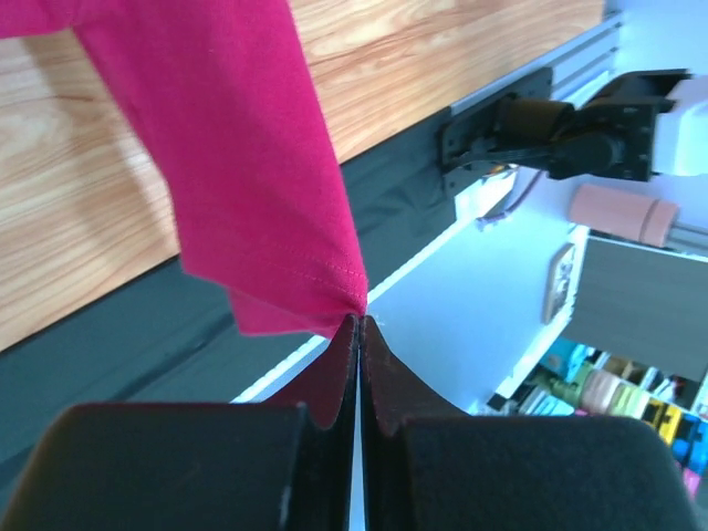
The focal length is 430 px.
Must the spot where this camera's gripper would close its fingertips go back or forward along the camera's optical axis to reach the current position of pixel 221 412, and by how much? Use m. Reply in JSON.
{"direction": "back", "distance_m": 0.116}

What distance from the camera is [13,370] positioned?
0.20m

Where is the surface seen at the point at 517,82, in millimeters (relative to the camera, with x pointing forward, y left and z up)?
(427, -155, 186)

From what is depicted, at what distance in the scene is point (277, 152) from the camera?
144 millimetres

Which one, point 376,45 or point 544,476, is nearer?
point 544,476

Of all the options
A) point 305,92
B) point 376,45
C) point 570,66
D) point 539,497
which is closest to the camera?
point 539,497

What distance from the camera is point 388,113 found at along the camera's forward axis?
1.046ft

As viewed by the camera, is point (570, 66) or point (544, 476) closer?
point (544, 476)

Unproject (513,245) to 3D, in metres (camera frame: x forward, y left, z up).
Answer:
(0.568, -0.201, 0.031)

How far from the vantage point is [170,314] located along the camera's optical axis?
0.807 feet

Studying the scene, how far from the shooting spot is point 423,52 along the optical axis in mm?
323

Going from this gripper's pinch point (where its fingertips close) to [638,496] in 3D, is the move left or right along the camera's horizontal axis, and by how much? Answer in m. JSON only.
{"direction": "right", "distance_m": 0.020}

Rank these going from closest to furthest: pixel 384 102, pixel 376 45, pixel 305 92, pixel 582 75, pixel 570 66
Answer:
pixel 305 92 < pixel 376 45 < pixel 384 102 < pixel 570 66 < pixel 582 75

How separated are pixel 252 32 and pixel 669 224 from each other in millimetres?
627

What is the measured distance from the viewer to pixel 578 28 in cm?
48.9

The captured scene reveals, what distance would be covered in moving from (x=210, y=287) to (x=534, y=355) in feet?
2.43

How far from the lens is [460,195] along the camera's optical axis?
1.389 ft

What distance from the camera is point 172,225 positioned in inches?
9.11

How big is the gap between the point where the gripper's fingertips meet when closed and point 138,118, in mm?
127

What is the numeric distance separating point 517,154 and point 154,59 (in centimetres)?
31.8

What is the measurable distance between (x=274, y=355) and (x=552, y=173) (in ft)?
0.91

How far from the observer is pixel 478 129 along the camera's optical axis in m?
0.40

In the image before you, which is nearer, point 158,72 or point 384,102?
point 158,72

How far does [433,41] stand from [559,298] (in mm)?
612

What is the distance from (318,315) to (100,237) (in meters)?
0.13

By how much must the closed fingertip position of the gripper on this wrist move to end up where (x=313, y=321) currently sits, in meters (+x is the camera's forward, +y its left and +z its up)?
(0.010, 0.017, 0.001)

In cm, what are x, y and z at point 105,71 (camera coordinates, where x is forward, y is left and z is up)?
(17.5, 10.5, 8.1)
